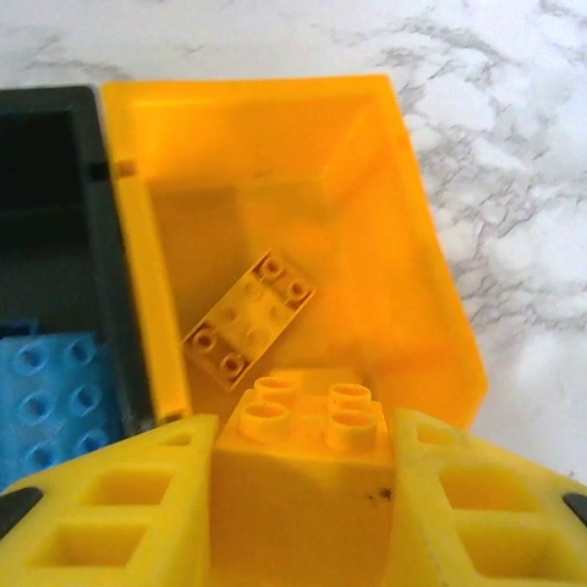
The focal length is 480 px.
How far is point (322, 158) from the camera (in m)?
0.249
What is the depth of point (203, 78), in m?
0.272
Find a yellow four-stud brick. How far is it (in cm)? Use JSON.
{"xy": [300, 446], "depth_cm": 7.6}
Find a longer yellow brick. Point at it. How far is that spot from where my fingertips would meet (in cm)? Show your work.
Where the fingertips would meet: at (300, 440), depth ≈ 9.5 cm
Longer yellow brick: at (251, 321), depth ≈ 22.1 cm
Forward = object depth - fingertip depth = 22.1 - 9.5 = 12.6 cm
Right of the fingertips ≈ -2.1 cm
Down from the fingertips ≈ -1.6 cm
Straight-line distance = sqrt(forward^2 + right^2 + down^2) = sqrt(12.6^2 + (-2.1)^2 + (-1.6)^2) = 12.9 cm
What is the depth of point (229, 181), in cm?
25.0
